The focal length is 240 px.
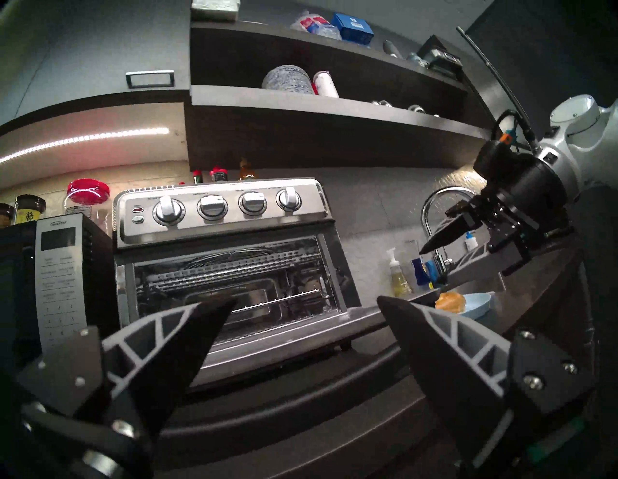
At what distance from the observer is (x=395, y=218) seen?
42.64 inches

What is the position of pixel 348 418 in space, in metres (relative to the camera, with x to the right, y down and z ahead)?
(0.036, 0.157, 0.187)

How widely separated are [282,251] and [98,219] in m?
0.571

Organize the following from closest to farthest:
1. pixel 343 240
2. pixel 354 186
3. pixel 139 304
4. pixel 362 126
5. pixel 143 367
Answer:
pixel 143 367, pixel 139 304, pixel 362 126, pixel 343 240, pixel 354 186

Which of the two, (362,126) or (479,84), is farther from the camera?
(479,84)

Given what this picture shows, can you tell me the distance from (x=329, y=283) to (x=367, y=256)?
0.528 m

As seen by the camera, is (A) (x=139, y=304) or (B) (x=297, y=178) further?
(B) (x=297, y=178)

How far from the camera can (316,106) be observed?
0.683 meters

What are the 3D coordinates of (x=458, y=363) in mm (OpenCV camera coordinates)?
(46, 38, 64)

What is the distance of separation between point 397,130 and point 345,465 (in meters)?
0.977

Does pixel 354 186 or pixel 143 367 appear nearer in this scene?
pixel 143 367

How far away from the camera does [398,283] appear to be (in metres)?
0.861

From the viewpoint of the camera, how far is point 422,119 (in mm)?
889

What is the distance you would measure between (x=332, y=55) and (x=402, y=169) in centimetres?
64.7

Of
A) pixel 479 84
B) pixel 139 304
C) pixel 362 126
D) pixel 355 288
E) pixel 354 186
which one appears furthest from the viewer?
pixel 479 84

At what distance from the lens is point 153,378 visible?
0.063m

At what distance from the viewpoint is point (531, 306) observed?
290 mm

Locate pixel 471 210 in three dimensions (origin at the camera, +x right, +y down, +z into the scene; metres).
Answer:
(0.217, -0.036, 0.292)

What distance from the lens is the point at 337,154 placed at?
0.927m

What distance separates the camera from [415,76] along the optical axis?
3.492ft

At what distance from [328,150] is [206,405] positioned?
853 millimetres

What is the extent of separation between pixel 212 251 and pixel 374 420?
330mm

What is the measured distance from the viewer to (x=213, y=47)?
0.713 metres
